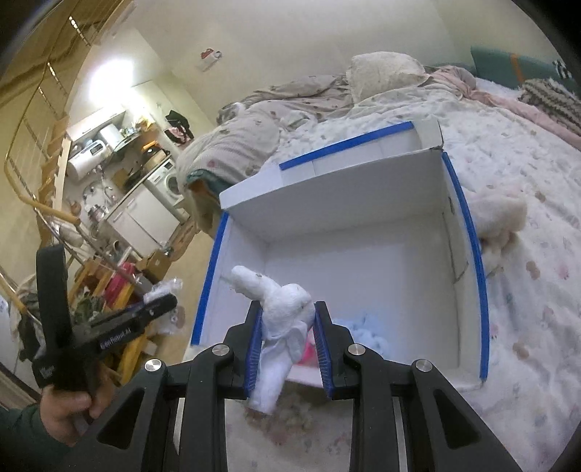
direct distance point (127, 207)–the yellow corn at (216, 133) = can't see any yellow corn
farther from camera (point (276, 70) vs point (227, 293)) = point (276, 70)
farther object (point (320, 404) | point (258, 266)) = point (258, 266)
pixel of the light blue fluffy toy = (363, 332)
